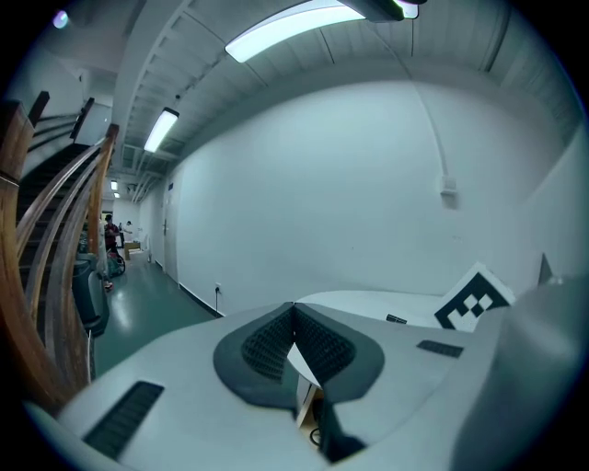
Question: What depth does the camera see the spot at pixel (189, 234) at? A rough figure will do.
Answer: It's 1.7m away.

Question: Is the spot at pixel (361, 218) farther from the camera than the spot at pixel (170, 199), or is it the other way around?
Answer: The spot at pixel (170, 199), by depth.

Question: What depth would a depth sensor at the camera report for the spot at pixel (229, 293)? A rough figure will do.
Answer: About 1.3m from the camera.

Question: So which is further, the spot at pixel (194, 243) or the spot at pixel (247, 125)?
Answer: I'd go with the spot at pixel (194, 243).

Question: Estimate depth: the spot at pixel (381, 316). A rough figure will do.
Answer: 0.4m.

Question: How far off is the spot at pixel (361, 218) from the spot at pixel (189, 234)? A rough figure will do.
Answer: About 2.1m.

